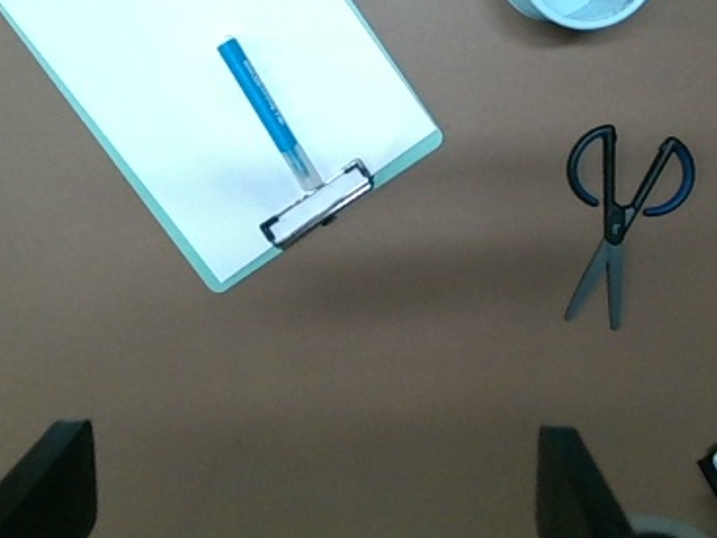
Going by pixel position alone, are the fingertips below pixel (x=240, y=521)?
No.
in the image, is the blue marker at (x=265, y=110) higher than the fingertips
Yes.
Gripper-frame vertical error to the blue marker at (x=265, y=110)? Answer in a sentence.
For the arm to point straight at the blue marker at (x=265, y=110), its up/down shift in the gripper's frame is 58 mm up.
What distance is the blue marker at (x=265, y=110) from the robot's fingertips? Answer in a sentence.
The distance from the fingertips to the blue marker at (x=265, y=110) is 419 mm.
